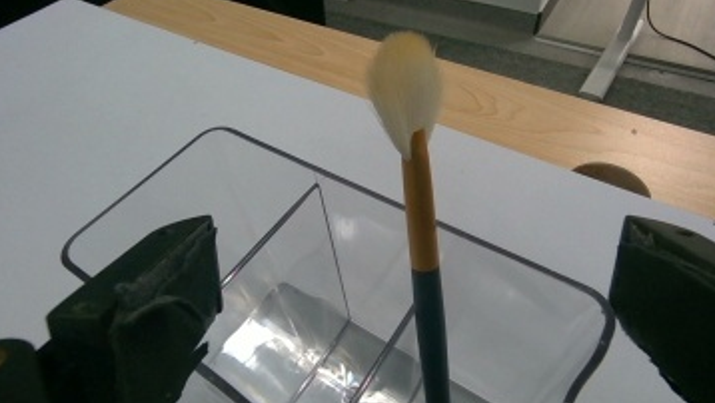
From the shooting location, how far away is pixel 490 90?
0.34 m

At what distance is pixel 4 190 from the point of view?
0.940 feet

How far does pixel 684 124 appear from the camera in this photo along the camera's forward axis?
120.7 centimetres

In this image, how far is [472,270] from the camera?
4.52 inches

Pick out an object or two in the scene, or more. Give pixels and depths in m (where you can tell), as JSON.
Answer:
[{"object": "brush", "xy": [420, 224], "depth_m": 0.103}, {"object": "organizer", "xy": [588, 314]}]

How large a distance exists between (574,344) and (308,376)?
121mm

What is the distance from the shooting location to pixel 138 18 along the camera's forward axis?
471 millimetres

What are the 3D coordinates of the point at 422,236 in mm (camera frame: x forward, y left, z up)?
(104, -16, -8)

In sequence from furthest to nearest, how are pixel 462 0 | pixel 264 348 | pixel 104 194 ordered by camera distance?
pixel 462 0, pixel 104 194, pixel 264 348

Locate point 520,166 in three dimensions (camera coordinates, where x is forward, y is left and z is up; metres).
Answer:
(0.258, -0.098, 0.021)

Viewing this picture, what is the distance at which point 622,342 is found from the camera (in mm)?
186

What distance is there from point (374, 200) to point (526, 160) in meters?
0.17

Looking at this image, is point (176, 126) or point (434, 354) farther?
point (176, 126)

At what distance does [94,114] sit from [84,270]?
263 millimetres

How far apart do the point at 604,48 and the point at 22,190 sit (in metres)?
1.65

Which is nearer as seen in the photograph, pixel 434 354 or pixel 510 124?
pixel 434 354

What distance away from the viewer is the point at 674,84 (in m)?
1.32

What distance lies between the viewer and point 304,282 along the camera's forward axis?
152 mm
